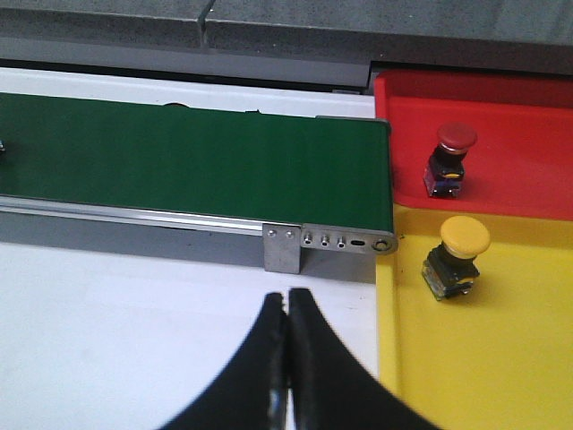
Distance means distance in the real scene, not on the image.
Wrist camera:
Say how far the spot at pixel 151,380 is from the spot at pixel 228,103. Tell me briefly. About 37.7 cm.
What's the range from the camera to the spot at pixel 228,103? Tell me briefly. I'd estimate 60.4 cm.
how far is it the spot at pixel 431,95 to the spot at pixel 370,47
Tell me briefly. They're about 11.4 cm apart.
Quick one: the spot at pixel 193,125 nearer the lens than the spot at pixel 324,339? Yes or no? No
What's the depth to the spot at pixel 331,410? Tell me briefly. Its depth is about 6.4 cm.
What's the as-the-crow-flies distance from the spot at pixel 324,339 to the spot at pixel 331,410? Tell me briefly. ~2.3 cm
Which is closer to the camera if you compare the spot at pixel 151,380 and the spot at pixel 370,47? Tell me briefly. The spot at pixel 151,380 is closer to the camera.
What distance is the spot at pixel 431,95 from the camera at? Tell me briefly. Looks like 60.1 cm.
